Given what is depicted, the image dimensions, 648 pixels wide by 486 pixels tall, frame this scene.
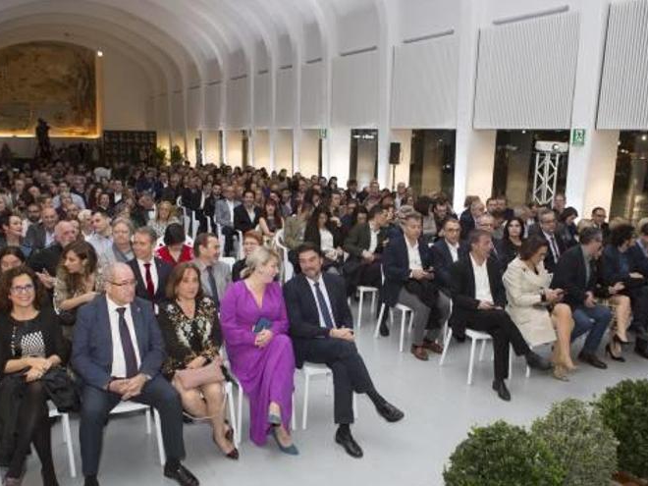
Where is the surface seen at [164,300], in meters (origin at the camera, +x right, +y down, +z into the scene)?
(-1.22, 0.44, 4.74)

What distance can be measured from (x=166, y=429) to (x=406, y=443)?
1.68m

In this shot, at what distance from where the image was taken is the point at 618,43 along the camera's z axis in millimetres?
9079

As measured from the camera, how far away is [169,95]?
34214 millimetres

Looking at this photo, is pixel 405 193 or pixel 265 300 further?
pixel 405 193

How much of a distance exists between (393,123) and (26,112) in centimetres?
2731

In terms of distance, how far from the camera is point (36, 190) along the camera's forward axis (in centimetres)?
960

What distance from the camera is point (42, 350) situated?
3.82 metres

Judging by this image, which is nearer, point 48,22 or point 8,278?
point 8,278

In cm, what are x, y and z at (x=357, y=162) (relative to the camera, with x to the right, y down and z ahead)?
(90, -215, 1673)

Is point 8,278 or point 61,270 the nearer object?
point 8,278

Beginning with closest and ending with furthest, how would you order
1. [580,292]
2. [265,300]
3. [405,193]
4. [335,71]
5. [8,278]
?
[8,278], [265,300], [580,292], [405,193], [335,71]

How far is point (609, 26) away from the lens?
9226 millimetres

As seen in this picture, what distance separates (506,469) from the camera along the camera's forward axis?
2.66 m

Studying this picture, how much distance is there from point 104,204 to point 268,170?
13.1 m

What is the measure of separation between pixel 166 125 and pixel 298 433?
32.8 m

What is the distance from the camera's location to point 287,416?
4.20 metres

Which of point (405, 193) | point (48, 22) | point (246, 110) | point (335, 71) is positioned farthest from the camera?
point (48, 22)

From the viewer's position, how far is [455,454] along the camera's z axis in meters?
2.84

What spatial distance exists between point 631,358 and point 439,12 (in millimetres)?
8511

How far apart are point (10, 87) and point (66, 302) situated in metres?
34.5

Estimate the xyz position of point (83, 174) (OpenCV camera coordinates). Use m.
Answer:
(-6.33, -1.81, 16.35)

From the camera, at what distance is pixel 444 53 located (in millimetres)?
12411
